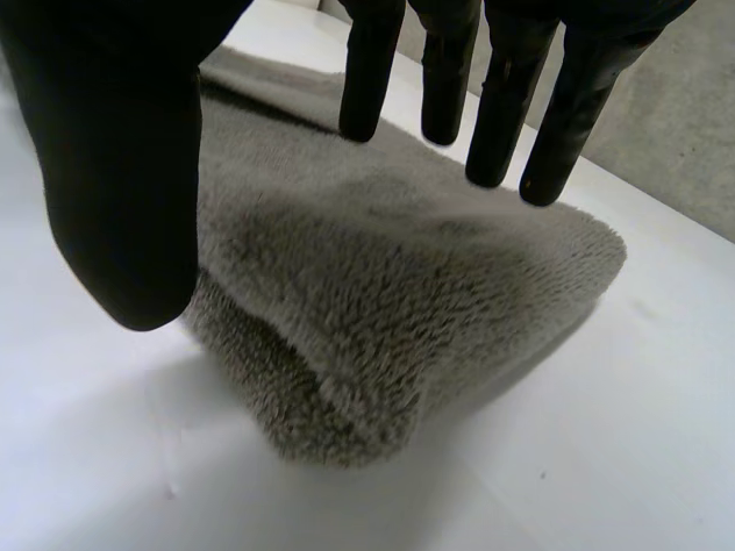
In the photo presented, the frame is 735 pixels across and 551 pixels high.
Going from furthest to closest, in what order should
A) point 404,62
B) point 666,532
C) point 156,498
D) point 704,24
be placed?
point 404,62 → point 704,24 → point 666,532 → point 156,498

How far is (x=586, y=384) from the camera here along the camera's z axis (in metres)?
0.201

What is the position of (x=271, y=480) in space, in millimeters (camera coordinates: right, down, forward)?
(-25, 54, 121)

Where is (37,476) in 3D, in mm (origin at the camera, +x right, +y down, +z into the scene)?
(-76, 46, 105)

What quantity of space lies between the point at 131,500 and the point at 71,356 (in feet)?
0.155

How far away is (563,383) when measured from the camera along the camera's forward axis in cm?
19.7

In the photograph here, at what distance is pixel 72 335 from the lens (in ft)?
0.441

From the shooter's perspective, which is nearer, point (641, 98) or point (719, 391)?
point (719, 391)

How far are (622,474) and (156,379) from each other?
0.164 m

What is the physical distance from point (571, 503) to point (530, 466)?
1.6 centimetres

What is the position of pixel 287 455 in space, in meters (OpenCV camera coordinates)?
(-0.022, 0.049, 0.126)

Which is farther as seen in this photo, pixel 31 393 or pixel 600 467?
pixel 600 467

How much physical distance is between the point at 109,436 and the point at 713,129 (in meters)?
0.640

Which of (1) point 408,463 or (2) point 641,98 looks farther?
(2) point 641,98

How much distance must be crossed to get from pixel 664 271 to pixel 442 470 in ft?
0.999

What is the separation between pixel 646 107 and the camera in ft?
1.815

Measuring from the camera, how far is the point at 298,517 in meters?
0.117

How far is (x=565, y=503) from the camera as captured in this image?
149mm

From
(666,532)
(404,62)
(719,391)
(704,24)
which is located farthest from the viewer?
(404,62)

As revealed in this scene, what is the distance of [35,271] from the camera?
148 mm

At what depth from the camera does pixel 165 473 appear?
0.374 feet

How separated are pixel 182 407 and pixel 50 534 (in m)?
0.039

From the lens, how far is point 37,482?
4.08 inches
